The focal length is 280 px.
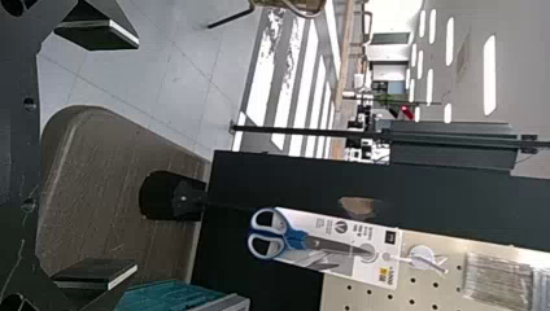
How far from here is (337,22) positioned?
4.854 meters

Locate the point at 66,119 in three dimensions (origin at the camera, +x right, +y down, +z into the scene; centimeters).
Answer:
(-24.2, -4.0, 32.3)

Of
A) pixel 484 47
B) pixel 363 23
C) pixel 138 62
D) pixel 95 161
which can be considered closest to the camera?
pixel 95 161

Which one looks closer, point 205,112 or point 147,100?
point 147,100

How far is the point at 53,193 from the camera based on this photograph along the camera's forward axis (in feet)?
1.000

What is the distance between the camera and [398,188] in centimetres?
47.4

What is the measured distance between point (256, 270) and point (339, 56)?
5.209 meters

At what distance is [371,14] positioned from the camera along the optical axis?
4838mm

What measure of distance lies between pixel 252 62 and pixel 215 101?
65.5 centimetres

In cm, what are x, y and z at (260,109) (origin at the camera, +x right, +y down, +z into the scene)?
(-14.0, -41.6, 259.4)

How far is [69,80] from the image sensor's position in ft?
3.344

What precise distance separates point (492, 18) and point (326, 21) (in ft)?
6.785

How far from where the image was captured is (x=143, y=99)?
137.0cm

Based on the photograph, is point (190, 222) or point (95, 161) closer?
point (95, 161)

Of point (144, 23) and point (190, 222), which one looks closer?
point (190, 222)

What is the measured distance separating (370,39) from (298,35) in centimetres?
228.5

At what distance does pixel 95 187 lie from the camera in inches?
13.79

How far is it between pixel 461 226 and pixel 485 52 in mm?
3398

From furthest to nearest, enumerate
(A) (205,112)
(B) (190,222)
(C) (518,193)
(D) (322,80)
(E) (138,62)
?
(D) (322,80)
(A) (205,112)
(E) (138,62)
(B) (190,222)
(C) (518,193)

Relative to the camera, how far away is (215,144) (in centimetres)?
206.4

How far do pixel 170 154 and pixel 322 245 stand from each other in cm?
28.8

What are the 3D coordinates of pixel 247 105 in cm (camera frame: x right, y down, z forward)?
(-24.0, -41.7, 239.4)

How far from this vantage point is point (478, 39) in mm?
3214
